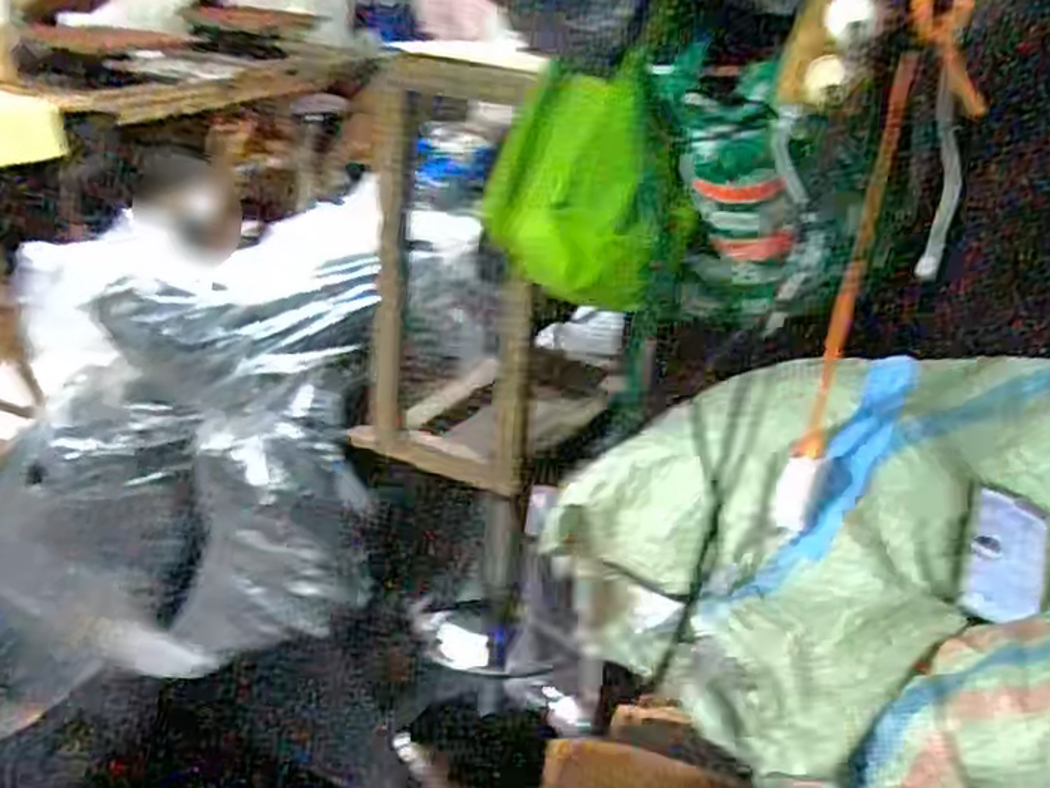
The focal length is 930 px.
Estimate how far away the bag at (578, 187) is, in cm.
90.7
